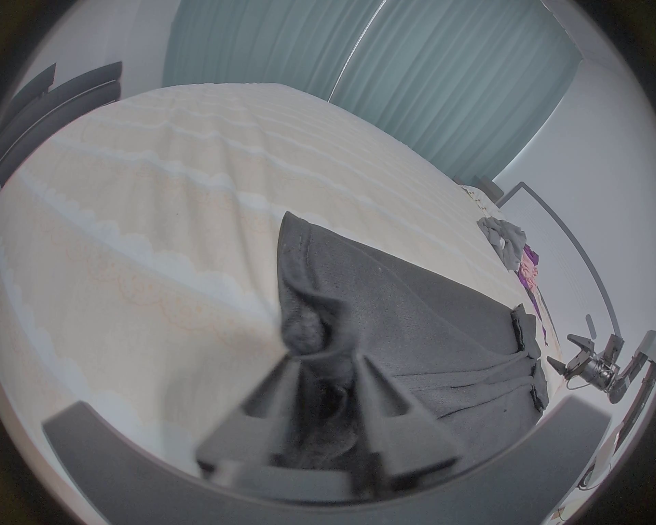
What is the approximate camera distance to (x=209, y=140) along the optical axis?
0.476 feet

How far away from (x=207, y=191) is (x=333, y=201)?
11.1 centimetres

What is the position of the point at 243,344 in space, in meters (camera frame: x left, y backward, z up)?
(0.038, -0.072, -0.037)

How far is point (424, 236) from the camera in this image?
223 millimetres

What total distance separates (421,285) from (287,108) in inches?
19.73

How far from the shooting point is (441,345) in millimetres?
133

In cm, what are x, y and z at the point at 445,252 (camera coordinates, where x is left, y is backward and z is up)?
(-17.1, -22.7, 1.5)

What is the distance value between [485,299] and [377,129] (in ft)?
3.473

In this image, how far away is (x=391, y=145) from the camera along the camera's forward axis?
0.628m

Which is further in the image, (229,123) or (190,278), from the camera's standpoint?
(229,123)

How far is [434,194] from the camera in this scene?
1.374 ft

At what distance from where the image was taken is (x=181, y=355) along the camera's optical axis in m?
0.057

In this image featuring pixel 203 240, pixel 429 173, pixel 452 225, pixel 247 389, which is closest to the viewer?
pixel 247 389

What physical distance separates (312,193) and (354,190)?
67mm

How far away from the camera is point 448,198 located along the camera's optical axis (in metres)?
0.504

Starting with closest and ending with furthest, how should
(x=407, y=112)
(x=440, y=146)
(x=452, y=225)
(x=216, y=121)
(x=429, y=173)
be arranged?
(x=216, y=121), (x=452, y=225), (x=429, y=173), (x=407, y=112), (x=440, y=146)

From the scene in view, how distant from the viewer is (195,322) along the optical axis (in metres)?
0.067

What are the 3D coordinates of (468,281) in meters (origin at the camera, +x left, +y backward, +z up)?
(-0.207, -0.216, -0.027)

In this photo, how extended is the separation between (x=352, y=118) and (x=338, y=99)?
0.617 m

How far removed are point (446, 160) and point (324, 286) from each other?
1827 mm

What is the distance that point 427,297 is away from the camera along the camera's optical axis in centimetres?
15.9

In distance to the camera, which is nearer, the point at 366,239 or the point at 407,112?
the point at 366,239
